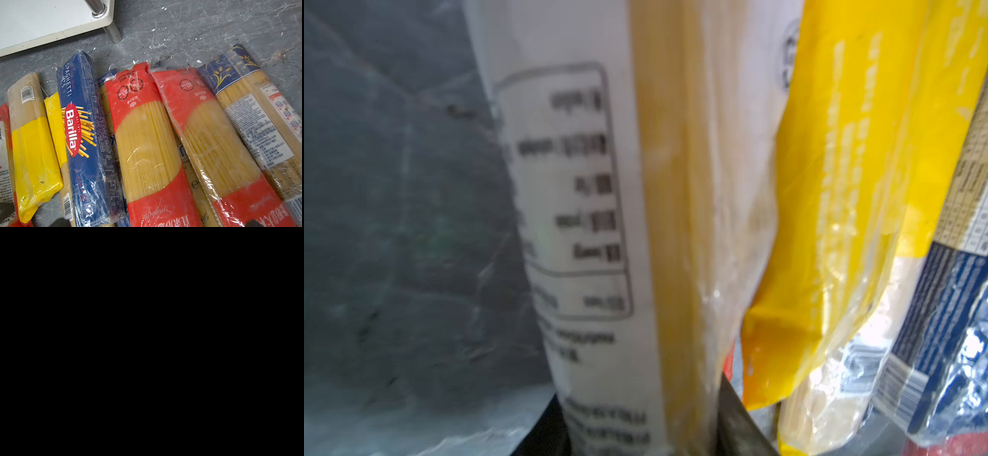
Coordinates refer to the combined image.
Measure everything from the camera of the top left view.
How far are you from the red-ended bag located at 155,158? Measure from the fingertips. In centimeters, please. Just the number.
12.9
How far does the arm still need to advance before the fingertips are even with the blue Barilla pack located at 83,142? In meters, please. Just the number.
0.153
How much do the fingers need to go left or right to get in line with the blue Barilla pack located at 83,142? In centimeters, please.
left by 10.0
